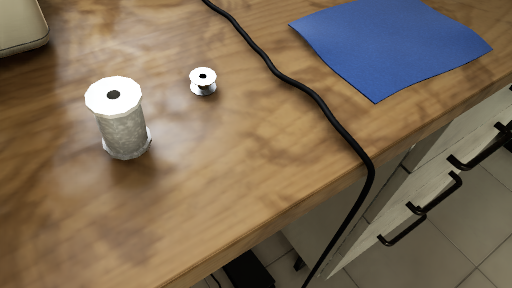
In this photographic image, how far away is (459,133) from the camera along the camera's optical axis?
491 mm

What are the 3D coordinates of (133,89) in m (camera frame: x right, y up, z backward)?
(-0.073, 0.032, -0.216)

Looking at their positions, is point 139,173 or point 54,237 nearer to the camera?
point 54,237

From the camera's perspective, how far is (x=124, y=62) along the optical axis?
0.29m

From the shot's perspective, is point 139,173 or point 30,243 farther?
point 139,173

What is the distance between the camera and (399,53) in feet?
1.08

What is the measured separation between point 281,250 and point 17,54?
0.86 m

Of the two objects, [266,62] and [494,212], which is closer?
[266,62]

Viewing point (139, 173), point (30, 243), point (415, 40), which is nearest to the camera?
point (30, 243)

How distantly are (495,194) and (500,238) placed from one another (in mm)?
163

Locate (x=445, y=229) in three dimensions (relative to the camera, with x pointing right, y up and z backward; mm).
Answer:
(578, -261, -1109)

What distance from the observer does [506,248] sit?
109.0 cm

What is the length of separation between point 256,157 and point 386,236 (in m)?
0.95

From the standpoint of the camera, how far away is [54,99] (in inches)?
10.33

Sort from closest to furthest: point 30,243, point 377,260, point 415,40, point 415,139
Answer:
1. point 30,243
2. point 415,139
3. point 415,40
4. point 377,260

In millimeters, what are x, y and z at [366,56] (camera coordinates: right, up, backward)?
(98, 78, -324)

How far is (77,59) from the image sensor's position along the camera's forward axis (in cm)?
29.0

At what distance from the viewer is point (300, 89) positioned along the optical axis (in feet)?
0.93

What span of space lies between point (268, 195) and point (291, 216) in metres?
0.02

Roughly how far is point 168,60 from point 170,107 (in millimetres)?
53

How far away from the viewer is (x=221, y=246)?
0.21m

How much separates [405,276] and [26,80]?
1029 mm

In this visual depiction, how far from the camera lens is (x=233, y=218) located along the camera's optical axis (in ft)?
0.72
